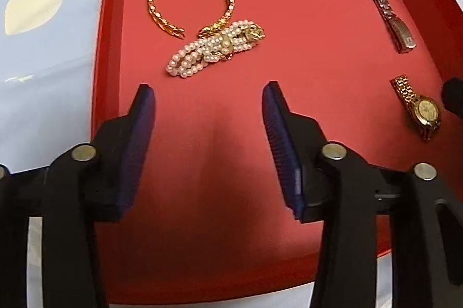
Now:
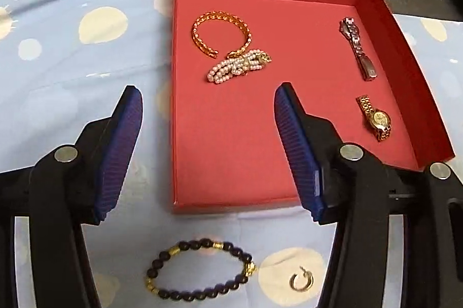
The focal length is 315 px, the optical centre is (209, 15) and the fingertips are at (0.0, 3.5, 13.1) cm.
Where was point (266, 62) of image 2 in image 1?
[258, 39]
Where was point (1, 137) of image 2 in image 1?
out of view
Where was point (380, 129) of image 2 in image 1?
[426, 126]
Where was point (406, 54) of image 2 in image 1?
[451, 11]
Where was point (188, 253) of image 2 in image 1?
out of view
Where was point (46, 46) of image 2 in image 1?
out of view
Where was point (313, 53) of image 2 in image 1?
[325, 19]
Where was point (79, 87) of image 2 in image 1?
out of view
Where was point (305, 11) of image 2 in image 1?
out of view
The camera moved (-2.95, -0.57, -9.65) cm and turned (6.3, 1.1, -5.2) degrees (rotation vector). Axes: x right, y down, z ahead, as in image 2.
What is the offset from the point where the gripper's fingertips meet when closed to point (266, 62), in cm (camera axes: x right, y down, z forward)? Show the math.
In image 1: (258, 39)
Lens distortion: too large to triangulate
Depth by eye ≈ 29.2 cm
Right of the camera ≈ 5.4 cm
Down from the camera ≈ 4.5 cm
Offset = (right, down, depth) - fingertips = (5.4, 4.5, 29.2) - (0.0, 3.5, 13.1) = (5.4, 1.0, 16.1) cm
Between the fingers? no
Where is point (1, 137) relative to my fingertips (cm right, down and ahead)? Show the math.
In image 1: out of view, so can't triangulate
Depth by eye ≈ 19.7 cm
Right of the camera ≈ -16.6 cm
Down from the camera ≈ 9.7 cm
Offset = (right, down, depth) - fingertips = (-16.6, 9.7, 19.7) - (0.0, 3.5, 13.1) = (-16.6, 6.2, 6.6) cm
Between the fingers? no
